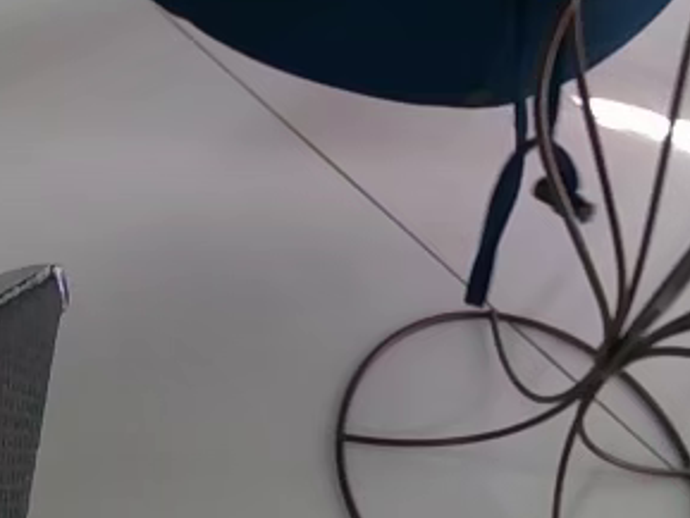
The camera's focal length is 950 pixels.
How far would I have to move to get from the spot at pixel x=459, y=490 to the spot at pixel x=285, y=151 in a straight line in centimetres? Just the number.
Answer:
18.6
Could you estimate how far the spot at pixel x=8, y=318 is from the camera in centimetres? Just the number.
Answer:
8.3
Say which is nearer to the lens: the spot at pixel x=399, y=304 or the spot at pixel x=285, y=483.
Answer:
spot at pixel x=285, y=483
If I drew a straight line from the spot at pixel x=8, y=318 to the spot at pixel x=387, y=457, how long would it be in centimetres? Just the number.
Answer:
32.4
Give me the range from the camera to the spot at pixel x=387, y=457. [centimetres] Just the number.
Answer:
39.5
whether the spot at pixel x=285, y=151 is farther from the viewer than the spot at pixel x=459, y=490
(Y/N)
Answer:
Y
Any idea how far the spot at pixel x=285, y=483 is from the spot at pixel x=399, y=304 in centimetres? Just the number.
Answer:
10.9
